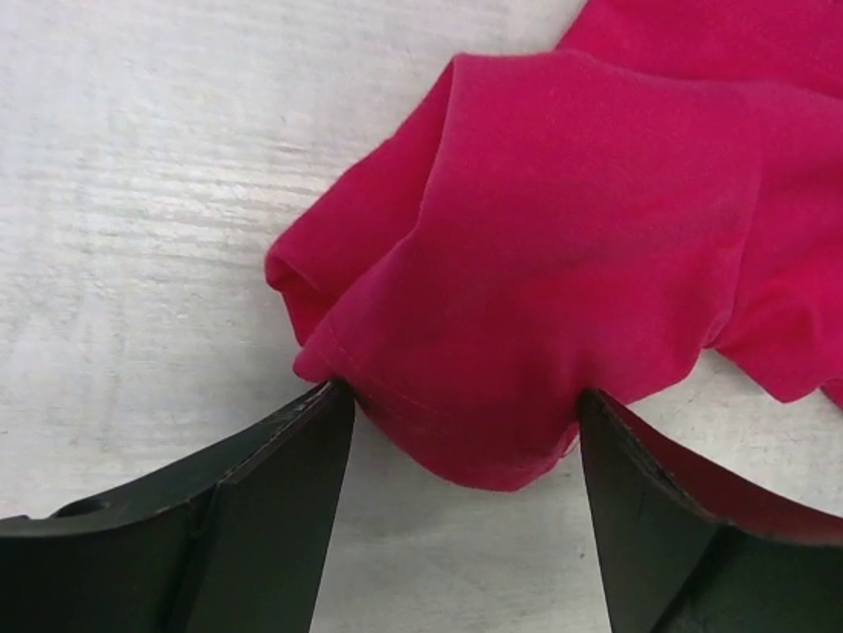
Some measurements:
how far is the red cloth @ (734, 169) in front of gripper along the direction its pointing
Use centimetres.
3.8 centimetres

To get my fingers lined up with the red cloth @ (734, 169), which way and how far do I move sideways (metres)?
Right by 0.063 metres

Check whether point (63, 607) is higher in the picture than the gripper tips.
No

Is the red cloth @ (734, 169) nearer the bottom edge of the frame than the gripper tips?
No

